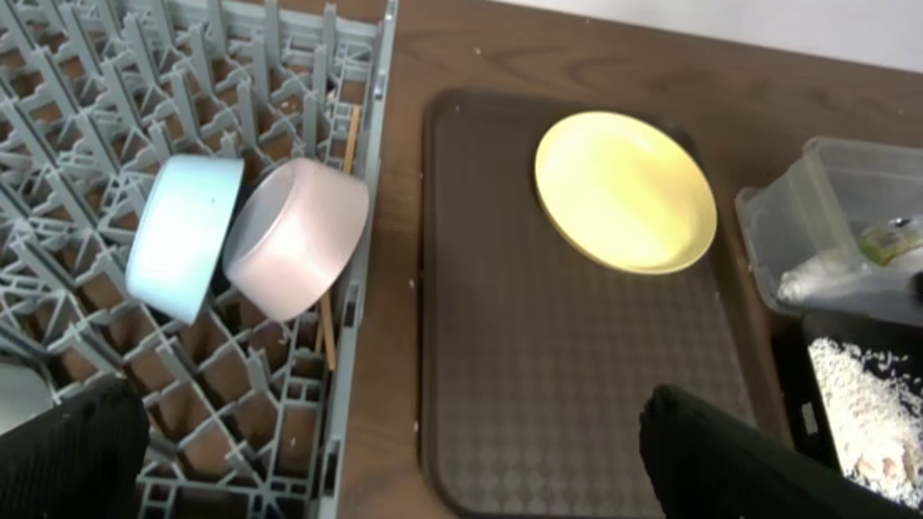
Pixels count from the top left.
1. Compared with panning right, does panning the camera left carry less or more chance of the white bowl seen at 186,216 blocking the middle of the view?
more
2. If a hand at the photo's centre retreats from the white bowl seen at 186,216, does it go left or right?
right
